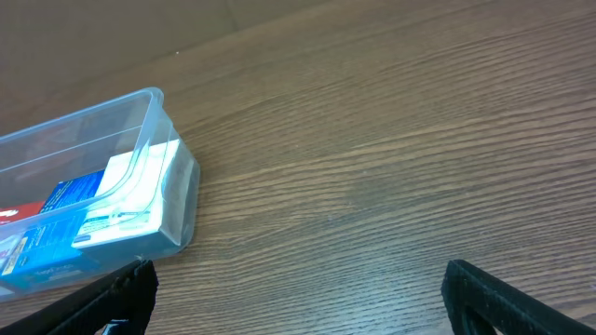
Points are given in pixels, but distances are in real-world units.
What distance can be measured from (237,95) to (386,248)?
0.969ft

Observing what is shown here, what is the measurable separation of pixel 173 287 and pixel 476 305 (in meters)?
0.241

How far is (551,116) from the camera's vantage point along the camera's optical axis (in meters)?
0.259

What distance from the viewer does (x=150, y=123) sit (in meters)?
0.243

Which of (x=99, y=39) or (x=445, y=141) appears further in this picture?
(x=99, y=39)

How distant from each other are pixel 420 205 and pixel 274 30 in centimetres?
42.3

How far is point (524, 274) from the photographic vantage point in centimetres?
18.9

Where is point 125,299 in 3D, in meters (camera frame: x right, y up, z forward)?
(-0.046, -0.036, 0.080)

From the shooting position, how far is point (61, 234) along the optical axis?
0.904ft

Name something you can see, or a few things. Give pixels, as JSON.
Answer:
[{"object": "white box", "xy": [130, 194]}]

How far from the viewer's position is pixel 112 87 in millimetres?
565

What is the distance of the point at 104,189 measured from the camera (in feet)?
0.944

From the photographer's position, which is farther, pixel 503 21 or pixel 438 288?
pixel 503 21

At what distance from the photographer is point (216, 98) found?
43.5 cm

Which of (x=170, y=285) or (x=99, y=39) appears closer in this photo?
(x=170, y=285)

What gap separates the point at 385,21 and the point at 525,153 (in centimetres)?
29.2

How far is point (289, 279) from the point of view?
230 mm

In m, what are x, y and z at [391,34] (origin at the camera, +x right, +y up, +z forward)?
(0.134, 0.182, 0.417)
